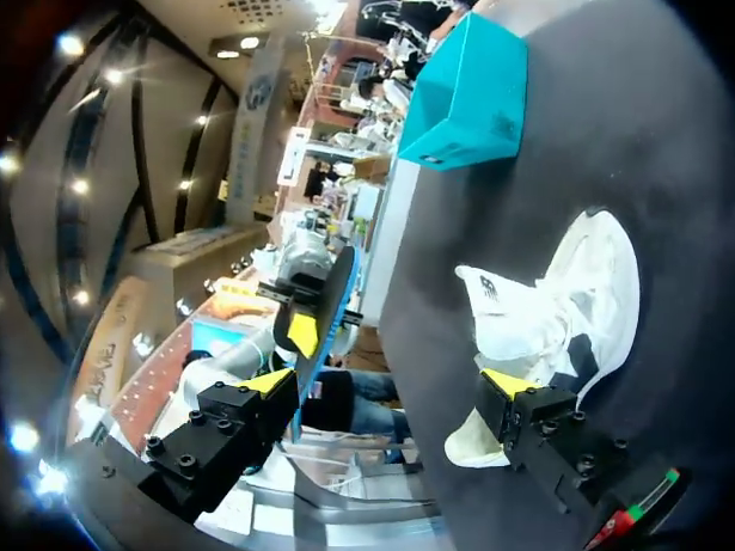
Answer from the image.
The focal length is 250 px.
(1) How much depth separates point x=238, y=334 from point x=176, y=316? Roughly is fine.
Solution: Roughly 2.8 m
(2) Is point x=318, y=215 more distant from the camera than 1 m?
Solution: Yes
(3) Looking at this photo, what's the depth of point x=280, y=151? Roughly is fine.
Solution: Roughly 6.6 m
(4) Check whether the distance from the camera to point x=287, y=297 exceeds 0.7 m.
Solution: No
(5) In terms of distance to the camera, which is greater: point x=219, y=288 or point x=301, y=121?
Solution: Point x=301, y=121
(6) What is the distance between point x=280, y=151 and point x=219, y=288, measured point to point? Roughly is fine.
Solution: Roughly 4.5 m
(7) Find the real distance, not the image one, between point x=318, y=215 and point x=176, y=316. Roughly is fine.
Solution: Roughly 4.7 m
